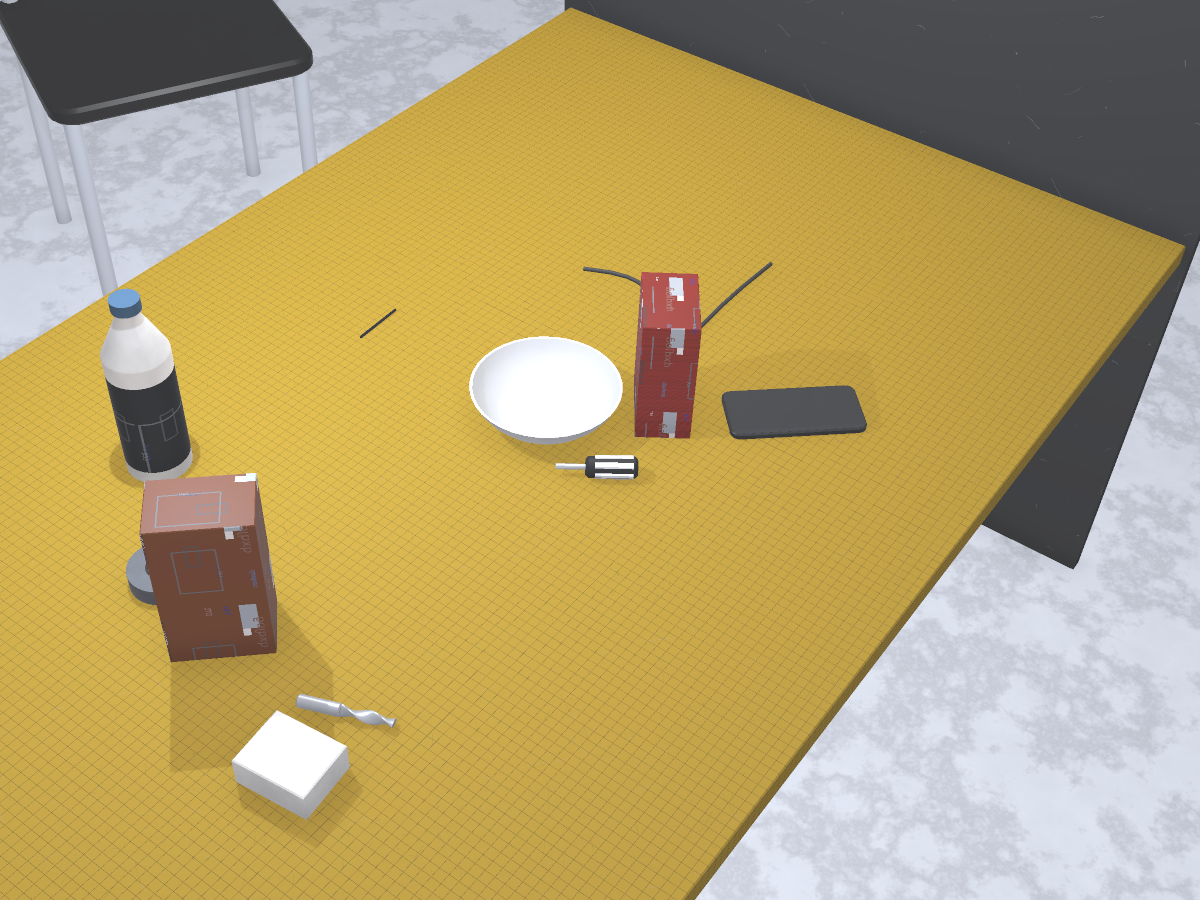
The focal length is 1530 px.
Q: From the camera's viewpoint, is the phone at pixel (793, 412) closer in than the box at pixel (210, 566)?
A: no
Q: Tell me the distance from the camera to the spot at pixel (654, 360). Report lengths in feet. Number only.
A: 5.2
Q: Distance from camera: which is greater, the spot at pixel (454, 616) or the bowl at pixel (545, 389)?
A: bowl at pixel (545, 389)
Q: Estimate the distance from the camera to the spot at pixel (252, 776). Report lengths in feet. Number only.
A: 4.3
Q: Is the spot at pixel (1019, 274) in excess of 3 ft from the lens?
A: yes
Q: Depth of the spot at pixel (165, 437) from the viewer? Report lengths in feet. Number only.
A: 5.1
